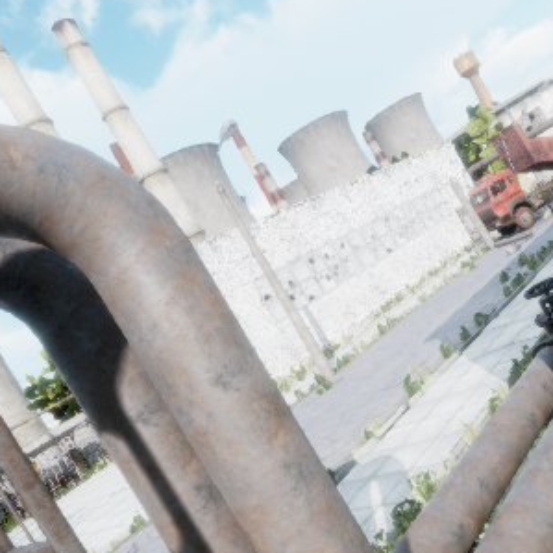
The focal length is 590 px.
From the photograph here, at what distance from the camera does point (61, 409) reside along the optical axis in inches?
1879

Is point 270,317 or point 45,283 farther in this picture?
point 270,317

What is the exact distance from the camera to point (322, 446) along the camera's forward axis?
15.0 metres

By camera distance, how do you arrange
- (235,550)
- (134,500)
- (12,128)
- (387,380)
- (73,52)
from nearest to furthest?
(12,128)
(235,550)
(387,380)
(134,500)
(73,52)

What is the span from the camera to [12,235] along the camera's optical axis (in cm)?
337

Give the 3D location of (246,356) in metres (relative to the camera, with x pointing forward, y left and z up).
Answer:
(3.49, 0.15, -0.46)

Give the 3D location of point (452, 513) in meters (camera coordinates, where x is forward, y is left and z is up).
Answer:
(5.44, -1.70, -2.28)

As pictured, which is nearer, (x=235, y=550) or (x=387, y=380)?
(x=235, y=550)

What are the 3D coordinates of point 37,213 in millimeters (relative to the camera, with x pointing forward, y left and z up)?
(3259, 1165, 315)

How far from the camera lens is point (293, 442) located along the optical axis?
11.3 ft

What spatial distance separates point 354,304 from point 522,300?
661 inches

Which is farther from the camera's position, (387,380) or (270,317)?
(270,317)

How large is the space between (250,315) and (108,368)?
25.3 m

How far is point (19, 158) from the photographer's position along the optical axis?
125 inches

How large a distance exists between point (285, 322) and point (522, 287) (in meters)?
14.2

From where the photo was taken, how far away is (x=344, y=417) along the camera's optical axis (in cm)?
1648

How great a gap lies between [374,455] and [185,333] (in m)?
9.64

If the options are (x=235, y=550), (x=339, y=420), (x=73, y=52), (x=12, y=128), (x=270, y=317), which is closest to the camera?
(x=12, y=128)

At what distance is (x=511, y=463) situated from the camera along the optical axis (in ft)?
20.0

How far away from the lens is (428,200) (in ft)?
175

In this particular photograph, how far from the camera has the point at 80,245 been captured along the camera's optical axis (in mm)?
3386

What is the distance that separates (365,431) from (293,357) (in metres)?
16.8

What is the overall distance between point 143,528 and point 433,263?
1079 inches
